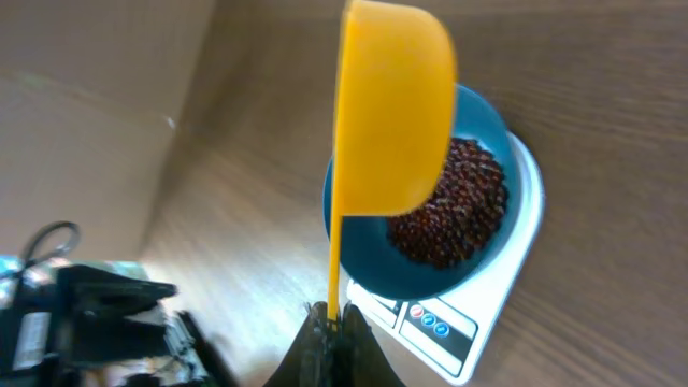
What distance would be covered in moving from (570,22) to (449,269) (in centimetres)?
23.8

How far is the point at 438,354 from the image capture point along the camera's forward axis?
311mm

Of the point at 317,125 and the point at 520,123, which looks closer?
the point at 520,123

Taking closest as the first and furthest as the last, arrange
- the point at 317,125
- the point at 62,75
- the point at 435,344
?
1. the point at 435,344
2. the point at 317,125
3. the point at 62,75

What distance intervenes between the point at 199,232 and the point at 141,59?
0.452 meters

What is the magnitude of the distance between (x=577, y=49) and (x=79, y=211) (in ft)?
3.341

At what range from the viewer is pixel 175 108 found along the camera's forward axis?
907mm

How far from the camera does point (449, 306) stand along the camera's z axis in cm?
30.6

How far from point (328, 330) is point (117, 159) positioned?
3.167 feet

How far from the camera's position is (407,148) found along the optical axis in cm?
9.5

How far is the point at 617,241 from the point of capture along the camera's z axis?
0.251 metres

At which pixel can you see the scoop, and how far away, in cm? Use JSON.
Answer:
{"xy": [392, 102], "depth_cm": 9.3}

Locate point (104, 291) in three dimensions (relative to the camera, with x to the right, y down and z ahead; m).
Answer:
(-0.191, 0.080, 0.280)

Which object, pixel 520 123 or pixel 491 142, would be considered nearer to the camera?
pixel 491 142

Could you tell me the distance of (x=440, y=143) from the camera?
9.7cm

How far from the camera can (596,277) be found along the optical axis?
25.5 cm

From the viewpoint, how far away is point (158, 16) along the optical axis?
81.6cm

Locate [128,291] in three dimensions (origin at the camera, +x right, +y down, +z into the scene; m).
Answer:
(-0.179, 0.083, 0.291)
